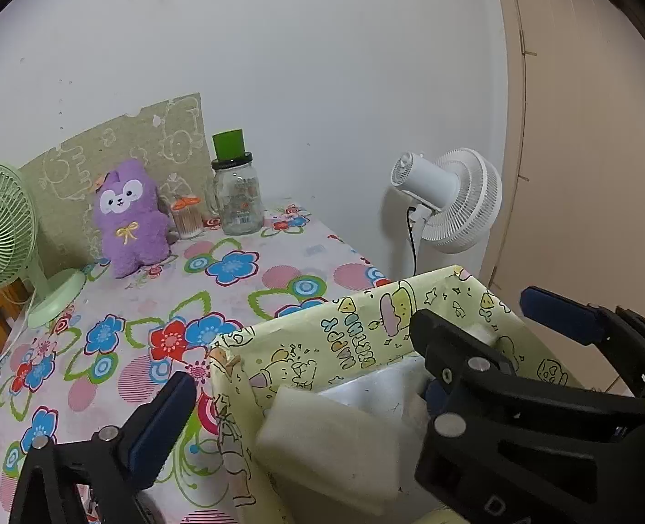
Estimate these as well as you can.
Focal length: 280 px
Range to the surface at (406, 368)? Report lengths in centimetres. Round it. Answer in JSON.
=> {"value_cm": 23}
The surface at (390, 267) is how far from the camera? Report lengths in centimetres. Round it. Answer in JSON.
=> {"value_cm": 95}
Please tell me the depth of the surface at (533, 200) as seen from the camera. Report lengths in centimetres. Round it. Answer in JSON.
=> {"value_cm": 83}
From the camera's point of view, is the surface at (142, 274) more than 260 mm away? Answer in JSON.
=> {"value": true}
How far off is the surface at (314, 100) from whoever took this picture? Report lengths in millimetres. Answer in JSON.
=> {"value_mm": 578}
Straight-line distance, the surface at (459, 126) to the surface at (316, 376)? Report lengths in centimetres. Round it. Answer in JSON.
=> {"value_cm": 93}
